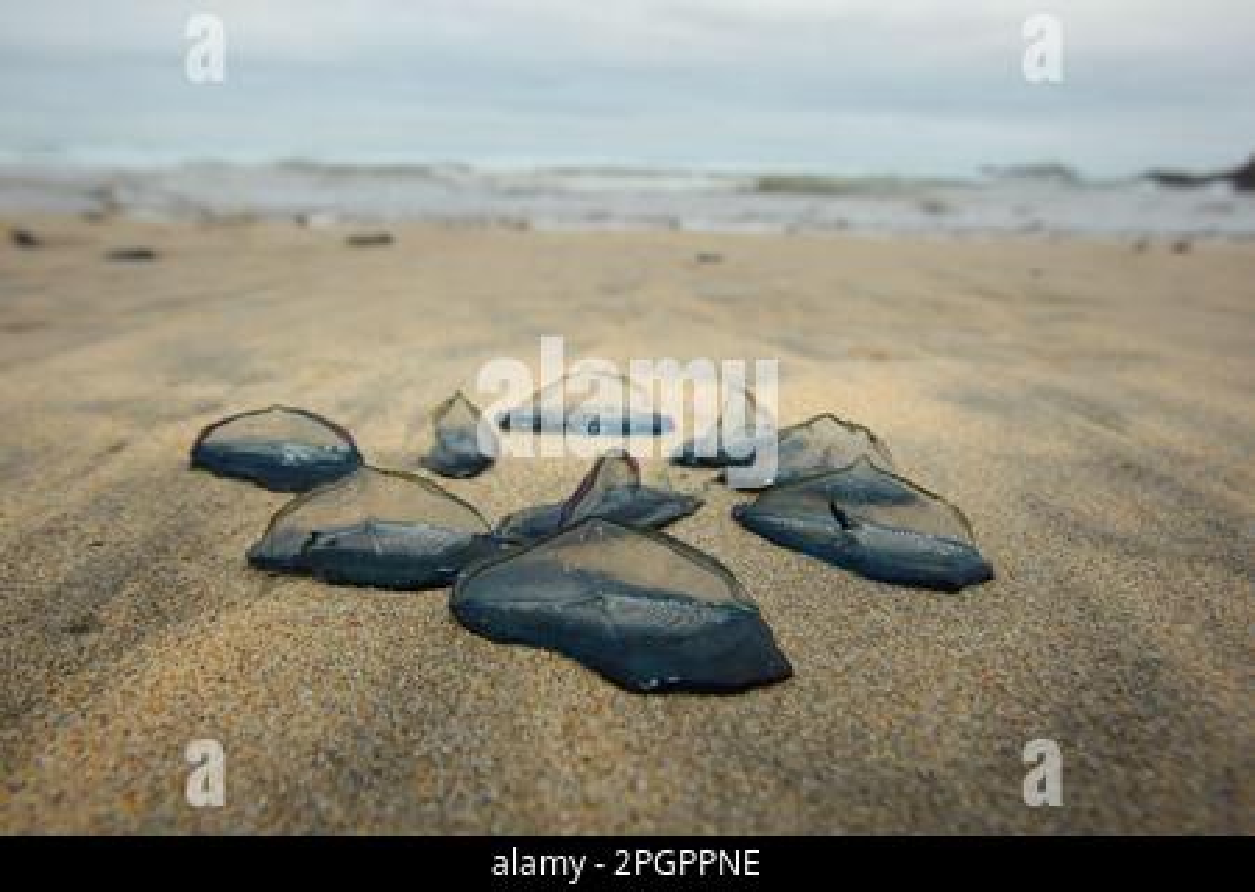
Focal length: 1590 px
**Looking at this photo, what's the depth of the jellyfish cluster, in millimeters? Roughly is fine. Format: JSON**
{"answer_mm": 337}

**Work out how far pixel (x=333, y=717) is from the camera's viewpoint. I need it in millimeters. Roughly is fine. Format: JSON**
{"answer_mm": 304}

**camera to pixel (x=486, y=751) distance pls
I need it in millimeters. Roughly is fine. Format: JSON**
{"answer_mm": 295}

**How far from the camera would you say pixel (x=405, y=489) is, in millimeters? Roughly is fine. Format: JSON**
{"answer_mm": 376}

